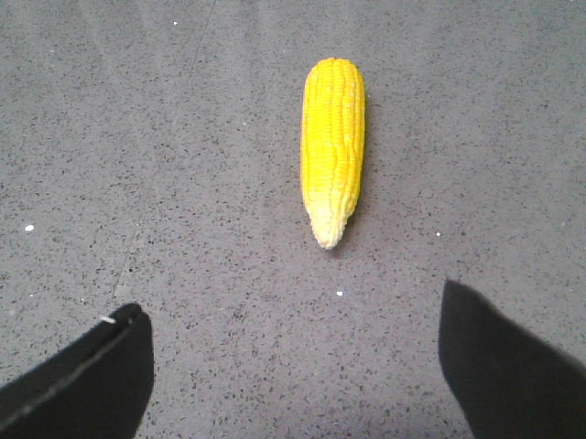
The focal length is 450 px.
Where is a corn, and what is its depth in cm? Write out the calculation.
Location: (332, 123)
Edge pixels: (300, 152), (362, 154)
Size in the image = sqrt((362 - 300)^2 + (154 - 152)^2) = 62 px
True size ≈ 4.6 cm
Depth = focal length * true size / size in the image = 450 * 4.6 / 62 = 33.4 cm
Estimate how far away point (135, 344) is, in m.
0.10
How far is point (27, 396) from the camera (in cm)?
7.4
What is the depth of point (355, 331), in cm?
27.9
